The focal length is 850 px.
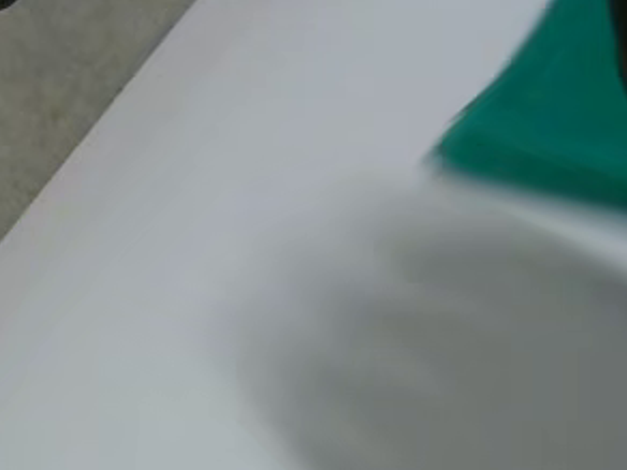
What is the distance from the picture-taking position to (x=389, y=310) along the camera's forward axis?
28.0 cm

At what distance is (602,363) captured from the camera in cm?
21.4

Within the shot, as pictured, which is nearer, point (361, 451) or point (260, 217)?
point (361, 451)

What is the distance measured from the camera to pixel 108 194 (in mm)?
537

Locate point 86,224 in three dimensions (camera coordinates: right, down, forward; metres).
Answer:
(-0.145, -0.007, 0.531)

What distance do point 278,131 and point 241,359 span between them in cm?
13.7

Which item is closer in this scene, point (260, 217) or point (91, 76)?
point (260, 217)

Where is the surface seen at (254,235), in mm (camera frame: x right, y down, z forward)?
(-27, 0, 371)

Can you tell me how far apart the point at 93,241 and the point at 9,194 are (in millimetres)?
184

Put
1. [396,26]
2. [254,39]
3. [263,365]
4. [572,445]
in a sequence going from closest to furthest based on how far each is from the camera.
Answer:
[572,445] → [263,365] → [396,26] → [254,39]

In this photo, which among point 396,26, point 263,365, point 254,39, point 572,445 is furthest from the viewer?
point 254,39

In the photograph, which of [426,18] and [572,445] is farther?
[426,18]

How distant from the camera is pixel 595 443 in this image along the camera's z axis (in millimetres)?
203

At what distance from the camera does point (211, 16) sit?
605 mm

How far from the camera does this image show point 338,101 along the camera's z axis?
39.2 centimetres

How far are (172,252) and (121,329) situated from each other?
4.6cm

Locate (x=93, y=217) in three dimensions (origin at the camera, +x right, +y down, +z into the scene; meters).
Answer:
(-0.142, -0.011, 0.532)

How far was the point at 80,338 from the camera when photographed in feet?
1.427

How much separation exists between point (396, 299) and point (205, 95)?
0.278 metres

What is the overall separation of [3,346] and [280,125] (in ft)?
0.769

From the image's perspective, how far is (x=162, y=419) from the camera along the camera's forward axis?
0.334 metres

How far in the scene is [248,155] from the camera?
16.74 inches

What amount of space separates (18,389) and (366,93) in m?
0.251
